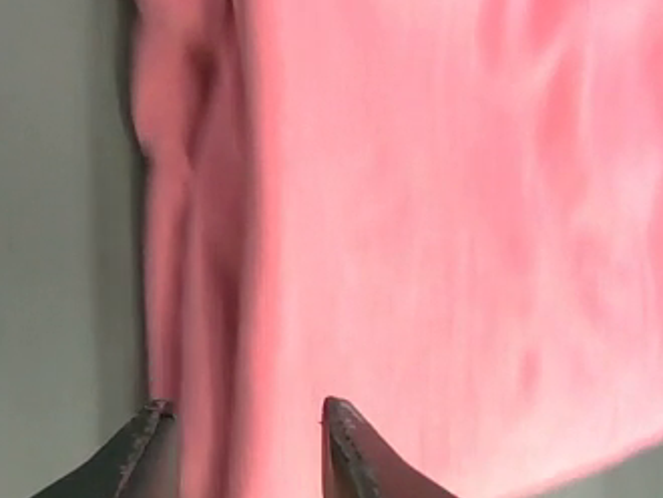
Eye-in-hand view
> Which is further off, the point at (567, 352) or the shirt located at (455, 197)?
The point at (567, 352).
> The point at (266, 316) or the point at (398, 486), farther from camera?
The point at (266, 316).
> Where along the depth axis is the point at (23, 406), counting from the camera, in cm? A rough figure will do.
Approximately 18 centimetres.
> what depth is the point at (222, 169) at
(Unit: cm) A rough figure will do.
Approximately 19 centimetres.
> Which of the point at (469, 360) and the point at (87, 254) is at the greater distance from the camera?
The point at (469, 360).
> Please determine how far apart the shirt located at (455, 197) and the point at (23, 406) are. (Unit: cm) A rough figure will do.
Approximately 15 centimetres.
